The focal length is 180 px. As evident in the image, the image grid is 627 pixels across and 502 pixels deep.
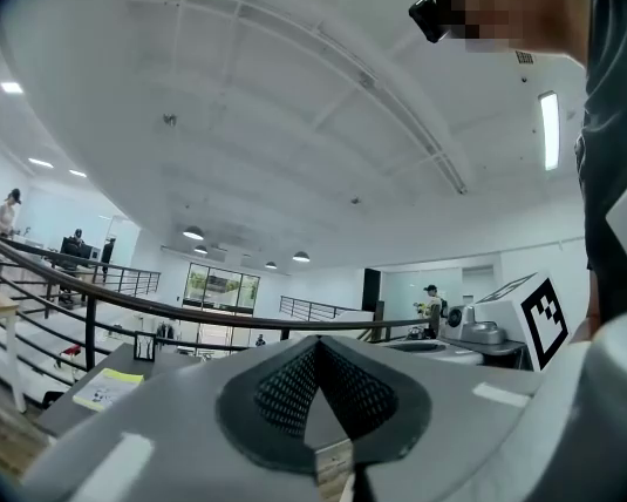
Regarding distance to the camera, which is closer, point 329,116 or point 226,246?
point 329,116

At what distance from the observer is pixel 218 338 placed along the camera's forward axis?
22.830ft

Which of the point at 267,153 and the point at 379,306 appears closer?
the point at 267,153

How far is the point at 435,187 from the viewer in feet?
10.40

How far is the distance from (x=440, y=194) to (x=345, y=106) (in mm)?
2810

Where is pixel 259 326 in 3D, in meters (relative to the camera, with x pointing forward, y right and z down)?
(1.252, -0.410, 0.571)

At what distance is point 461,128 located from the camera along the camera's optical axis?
1.69 metres

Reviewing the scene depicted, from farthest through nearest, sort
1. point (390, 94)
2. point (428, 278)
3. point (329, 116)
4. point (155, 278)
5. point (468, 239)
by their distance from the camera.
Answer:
1. point (155, 278)
2. point (428, 278)
3. point (468, 239)
4. point (329, 116)
5. point (390, 94)

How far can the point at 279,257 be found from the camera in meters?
7.79

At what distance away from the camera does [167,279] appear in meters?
5.98

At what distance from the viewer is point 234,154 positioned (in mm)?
3107

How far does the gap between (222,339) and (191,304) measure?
209.7 centimetres

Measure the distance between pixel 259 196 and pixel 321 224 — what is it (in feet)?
7.18

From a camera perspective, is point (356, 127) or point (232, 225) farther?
point (232, 225)

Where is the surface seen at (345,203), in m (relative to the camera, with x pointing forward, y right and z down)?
(4.440, 0.813, -1.232)

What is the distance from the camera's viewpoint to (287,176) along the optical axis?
3685mm

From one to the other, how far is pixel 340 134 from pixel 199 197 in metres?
4.29

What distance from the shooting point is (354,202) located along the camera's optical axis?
9.636 ft

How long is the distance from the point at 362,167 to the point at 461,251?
252.7 cm

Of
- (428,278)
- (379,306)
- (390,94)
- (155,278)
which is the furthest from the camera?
(155,278)

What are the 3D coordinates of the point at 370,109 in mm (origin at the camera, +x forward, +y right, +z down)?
(1944, 759, -1909)

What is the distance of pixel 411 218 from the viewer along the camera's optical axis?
12.493 ft

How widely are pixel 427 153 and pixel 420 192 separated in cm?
152.6
